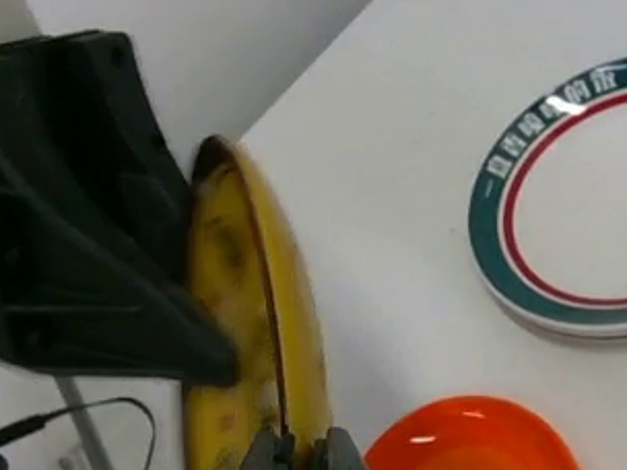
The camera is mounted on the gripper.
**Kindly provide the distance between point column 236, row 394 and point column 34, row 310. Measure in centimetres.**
~7 centimetres

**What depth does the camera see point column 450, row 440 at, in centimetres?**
~47 centimetres

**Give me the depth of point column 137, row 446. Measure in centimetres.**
~64 centimetres

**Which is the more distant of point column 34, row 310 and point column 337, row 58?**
point column 337, row 58

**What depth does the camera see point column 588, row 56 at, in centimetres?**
~60 centimetres

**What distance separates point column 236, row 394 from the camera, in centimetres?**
~24 centimetres

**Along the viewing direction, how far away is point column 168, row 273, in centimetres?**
~26 centimetres

